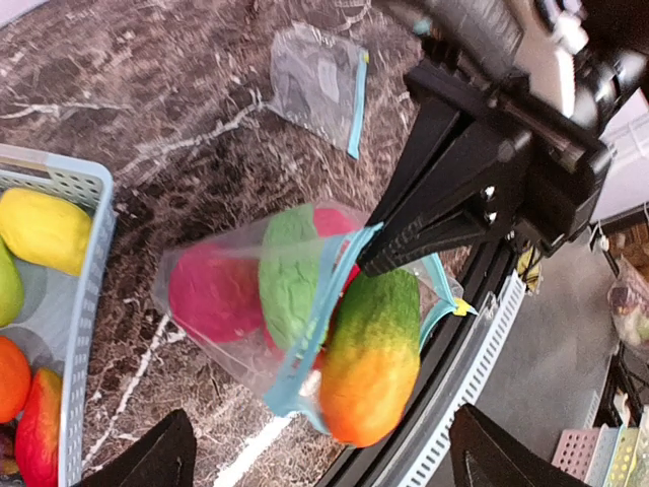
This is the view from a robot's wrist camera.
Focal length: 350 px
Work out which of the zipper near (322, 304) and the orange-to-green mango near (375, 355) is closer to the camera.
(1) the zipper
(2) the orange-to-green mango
1
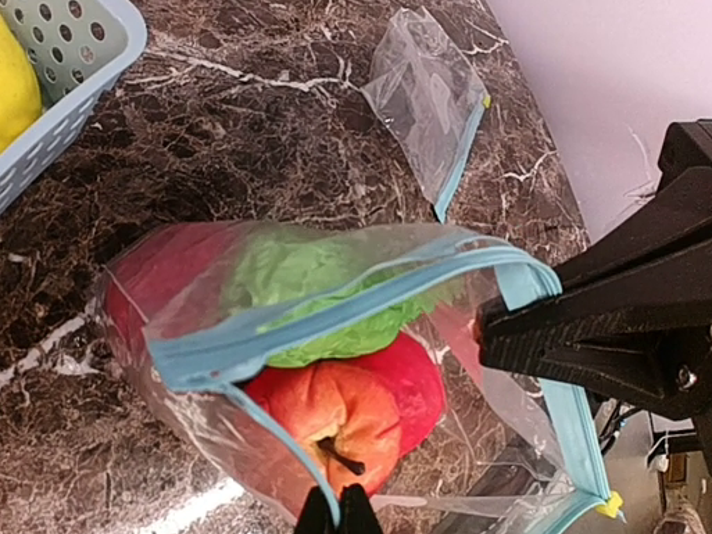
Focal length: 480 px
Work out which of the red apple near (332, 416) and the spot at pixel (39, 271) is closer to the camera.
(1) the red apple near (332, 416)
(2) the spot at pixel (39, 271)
1
